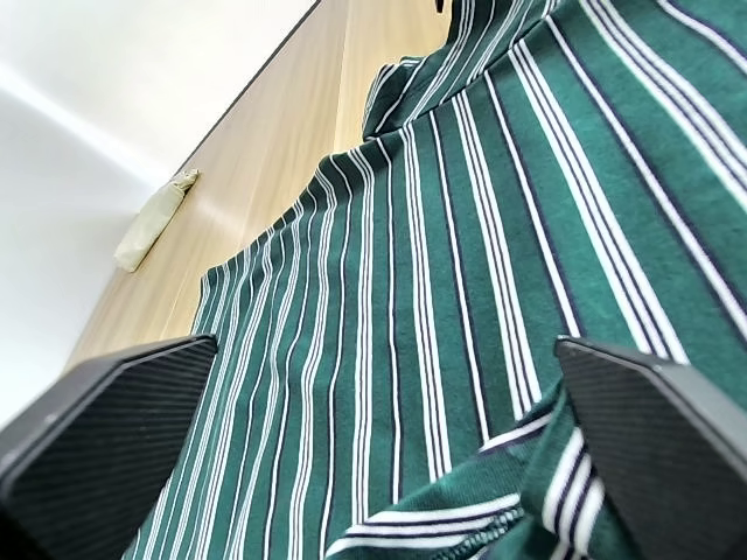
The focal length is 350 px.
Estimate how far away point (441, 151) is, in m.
0.20
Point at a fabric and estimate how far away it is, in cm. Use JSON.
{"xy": [165, 203], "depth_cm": 63.5}
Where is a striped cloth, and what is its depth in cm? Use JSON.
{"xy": [543, 186], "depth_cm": 14.4}
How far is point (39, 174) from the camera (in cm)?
69.0
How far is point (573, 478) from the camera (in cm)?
8.6
